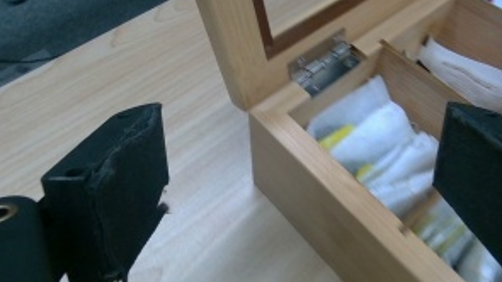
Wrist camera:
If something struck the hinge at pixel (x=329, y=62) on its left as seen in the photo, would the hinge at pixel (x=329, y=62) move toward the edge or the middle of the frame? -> the edge
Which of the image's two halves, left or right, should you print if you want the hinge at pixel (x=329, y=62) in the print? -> right
